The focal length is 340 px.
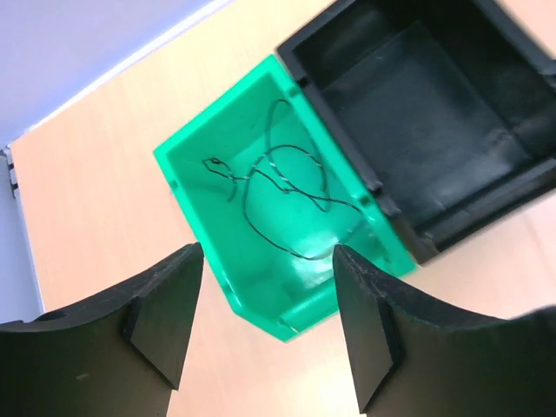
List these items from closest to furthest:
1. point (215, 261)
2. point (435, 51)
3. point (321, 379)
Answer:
point (215, 261)
point (435, 51)
point (321, 379)

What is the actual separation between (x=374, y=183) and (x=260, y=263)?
0.431 feet

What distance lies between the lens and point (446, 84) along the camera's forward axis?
0.267m

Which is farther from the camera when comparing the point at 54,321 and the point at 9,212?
the point at 9,212

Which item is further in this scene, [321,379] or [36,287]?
[36,287]

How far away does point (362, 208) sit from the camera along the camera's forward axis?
0.695ft

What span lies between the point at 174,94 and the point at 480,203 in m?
0.305

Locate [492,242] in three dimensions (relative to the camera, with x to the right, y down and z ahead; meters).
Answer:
(0.160, 0.022, 0.255)

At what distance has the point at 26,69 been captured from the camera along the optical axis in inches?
14.07

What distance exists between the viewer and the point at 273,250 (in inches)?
12.23

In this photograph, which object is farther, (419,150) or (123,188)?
(123,188)

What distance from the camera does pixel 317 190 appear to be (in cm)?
30.0

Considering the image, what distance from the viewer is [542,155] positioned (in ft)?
0.727

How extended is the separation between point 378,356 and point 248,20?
342mm

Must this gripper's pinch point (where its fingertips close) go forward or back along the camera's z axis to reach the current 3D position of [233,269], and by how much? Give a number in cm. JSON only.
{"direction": "forward", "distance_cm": 10.4}

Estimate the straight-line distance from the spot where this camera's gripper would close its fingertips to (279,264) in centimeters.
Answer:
16.1

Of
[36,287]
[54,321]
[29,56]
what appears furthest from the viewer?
[36,287]

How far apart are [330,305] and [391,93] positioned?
0.179m

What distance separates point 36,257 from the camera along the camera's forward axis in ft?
1.377

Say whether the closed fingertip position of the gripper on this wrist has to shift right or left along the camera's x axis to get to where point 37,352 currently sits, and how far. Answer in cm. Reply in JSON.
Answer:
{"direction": "left", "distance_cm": 3.0}

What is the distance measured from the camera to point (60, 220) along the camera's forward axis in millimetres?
407

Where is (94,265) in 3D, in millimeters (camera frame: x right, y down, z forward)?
(-213, 59, 386)

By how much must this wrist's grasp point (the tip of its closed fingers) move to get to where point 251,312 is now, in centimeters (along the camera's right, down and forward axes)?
(-1.5, 5.4, 9.0)

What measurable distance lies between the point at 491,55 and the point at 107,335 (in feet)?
0.803

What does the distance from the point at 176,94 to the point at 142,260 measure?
0.180m

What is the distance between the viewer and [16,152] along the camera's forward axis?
1.446 ft

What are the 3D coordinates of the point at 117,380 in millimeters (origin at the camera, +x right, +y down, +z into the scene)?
(-36, 37, 74)
